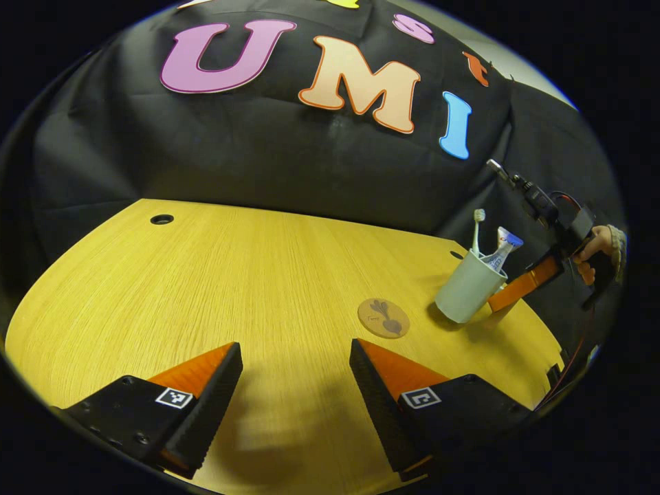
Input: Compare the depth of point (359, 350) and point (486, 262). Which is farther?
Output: Point (486, 262).
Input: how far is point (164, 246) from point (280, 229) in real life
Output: 24.9cm.
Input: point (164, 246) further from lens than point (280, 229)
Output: No.
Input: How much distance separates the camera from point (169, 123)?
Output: 33.1cm.
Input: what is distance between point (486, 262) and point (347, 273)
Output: 24.5cm.
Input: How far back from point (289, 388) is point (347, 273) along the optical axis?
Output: 22.6cm.
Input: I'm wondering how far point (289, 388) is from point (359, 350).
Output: 9.4cm.
